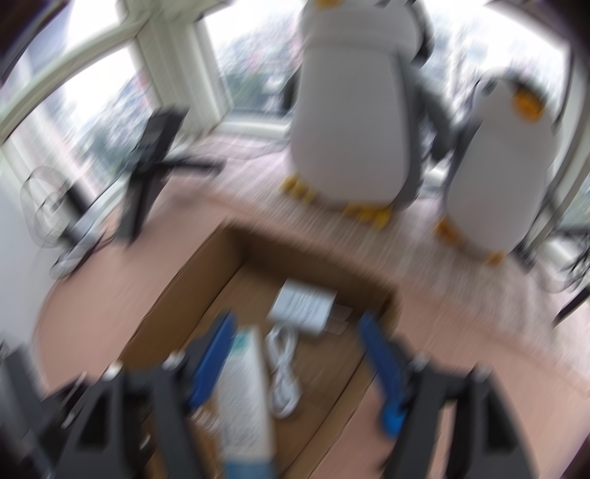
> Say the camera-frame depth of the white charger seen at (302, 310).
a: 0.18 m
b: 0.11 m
a
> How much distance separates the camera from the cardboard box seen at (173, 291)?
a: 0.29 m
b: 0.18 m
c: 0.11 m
b
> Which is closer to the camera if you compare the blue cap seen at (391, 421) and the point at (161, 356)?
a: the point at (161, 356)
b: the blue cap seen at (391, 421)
b
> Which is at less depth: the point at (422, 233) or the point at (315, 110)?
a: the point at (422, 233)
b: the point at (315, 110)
b
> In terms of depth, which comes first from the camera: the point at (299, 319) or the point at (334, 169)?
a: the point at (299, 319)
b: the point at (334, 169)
a
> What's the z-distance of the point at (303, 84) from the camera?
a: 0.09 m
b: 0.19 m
b
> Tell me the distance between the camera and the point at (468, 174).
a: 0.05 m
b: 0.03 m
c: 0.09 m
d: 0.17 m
d
